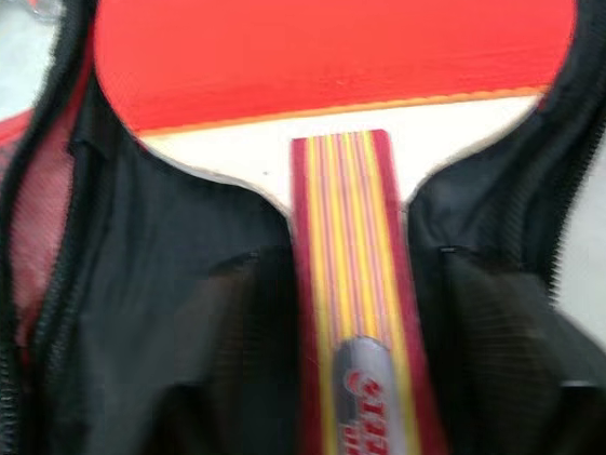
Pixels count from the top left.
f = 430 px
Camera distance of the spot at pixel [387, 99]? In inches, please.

4.4

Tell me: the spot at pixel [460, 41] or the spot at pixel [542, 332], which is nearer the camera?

spot at pixel [542, 332]

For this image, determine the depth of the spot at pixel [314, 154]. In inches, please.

4.2

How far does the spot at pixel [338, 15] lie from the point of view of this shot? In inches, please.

4.9

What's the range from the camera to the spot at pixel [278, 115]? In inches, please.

4.6

